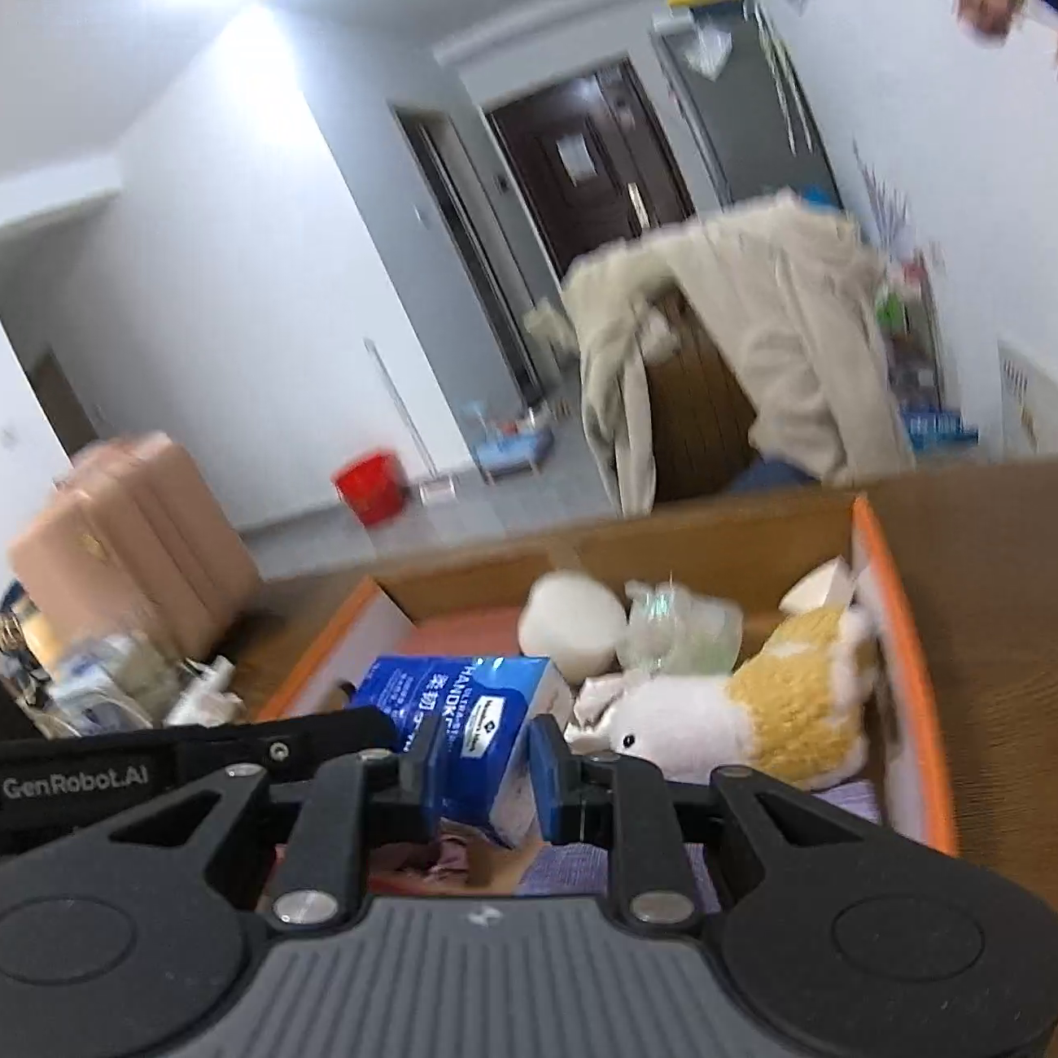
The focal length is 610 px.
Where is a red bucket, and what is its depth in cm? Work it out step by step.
Location: (373, 490)
Edges: (360, 459), (389, 518)
Size in pixels = sqrt((389 - 360)^2 + (518 - 459)^2) = 66 px
Actual size ≈ 33.9 cm
Depth = focal length * actual size / size in pixels = 610 * 33.9 / 66 = 313.3 cm
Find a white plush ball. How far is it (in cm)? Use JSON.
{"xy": [573, 622], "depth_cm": 33.9}
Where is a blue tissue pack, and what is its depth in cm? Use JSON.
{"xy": [487, 699], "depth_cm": 16.3}
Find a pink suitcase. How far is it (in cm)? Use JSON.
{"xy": [134, 545], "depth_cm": 51.8}
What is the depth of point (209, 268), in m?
2.596
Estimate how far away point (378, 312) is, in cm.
251.5
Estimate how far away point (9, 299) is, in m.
3.079
